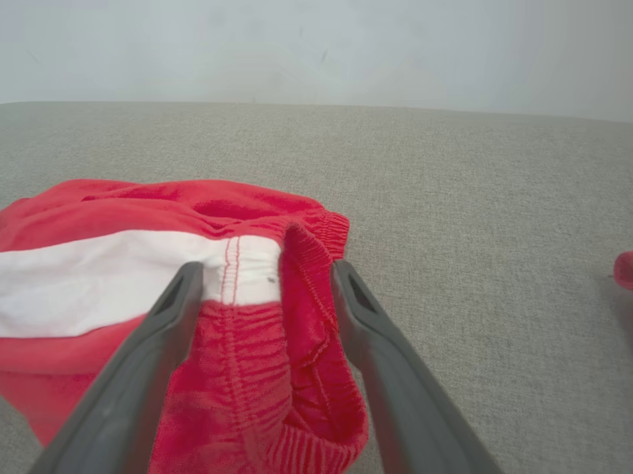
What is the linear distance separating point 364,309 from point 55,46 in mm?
732

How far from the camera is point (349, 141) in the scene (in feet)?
0.927

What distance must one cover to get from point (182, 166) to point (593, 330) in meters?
0.281

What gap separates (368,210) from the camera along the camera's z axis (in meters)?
0.222

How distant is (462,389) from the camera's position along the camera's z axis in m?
0.151

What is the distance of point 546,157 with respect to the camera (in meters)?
0.266

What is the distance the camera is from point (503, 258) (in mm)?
196

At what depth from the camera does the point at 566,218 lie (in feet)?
0.719

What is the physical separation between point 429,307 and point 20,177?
1.136 feet

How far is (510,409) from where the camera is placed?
0.146 metres

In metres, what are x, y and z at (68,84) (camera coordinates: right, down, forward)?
(-0.478, -0.298, 0.555)

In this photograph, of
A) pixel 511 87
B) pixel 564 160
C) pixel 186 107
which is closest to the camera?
pixel 564 160

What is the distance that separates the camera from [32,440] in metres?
0.135

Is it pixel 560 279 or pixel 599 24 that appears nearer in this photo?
pixel 560 279

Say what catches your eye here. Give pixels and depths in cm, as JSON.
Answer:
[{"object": "garment", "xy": [87, 282], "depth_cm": 11.5}]

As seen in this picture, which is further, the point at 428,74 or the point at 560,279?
the point at 428,74

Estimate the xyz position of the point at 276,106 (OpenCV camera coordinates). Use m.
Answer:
(-0.042, -0.139, 0.338)

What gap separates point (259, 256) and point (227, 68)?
487mm
